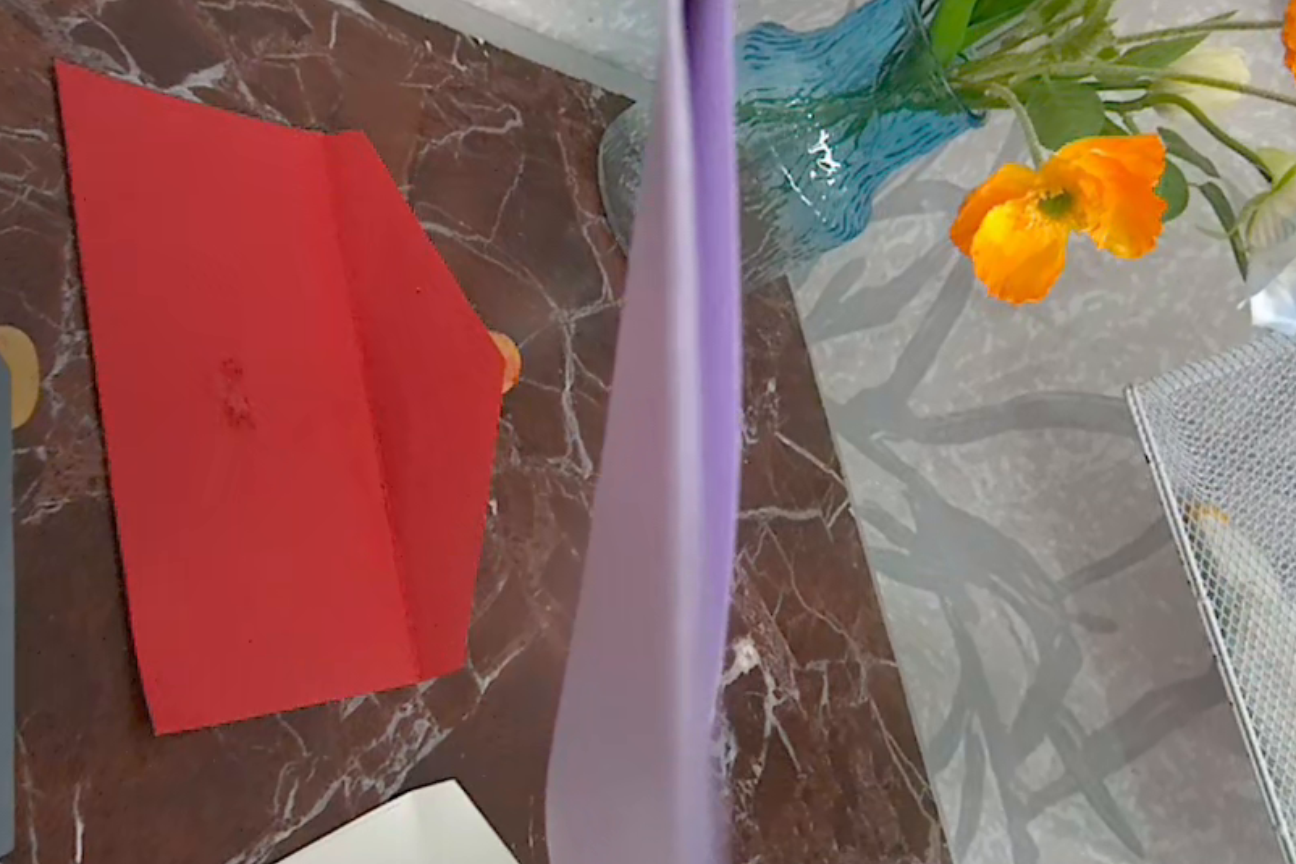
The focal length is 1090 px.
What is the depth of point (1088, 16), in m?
0.457
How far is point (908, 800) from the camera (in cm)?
69.3
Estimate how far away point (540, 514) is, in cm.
50.6
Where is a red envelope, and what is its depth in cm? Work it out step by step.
Position in the image: (293, 348)
Opposite edges: (262, 121), (343, 697)
Size in pixels = sqrt((343 - 262)^2 + (697 - 121)^2) = 582 px
Actual size: about 21.9 cm
Distance from the camera = focal length * actual size / size in pixels = 1090 * 21.9 / 582 = 41.0 cm
